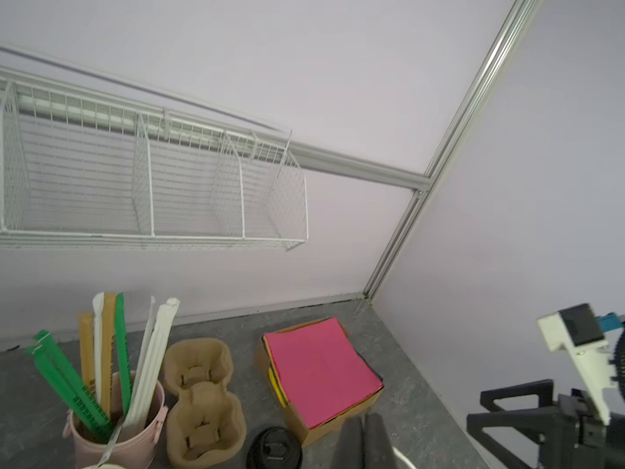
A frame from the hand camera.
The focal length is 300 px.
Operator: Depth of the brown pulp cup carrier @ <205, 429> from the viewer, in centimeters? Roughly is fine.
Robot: around 49 centimetres
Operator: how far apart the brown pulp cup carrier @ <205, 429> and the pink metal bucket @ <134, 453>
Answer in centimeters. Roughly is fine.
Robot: around 12 centimetres
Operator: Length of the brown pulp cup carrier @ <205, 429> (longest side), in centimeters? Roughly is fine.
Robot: around 21 centimetres
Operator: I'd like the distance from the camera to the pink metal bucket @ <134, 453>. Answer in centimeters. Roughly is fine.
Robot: around 38 centimetres
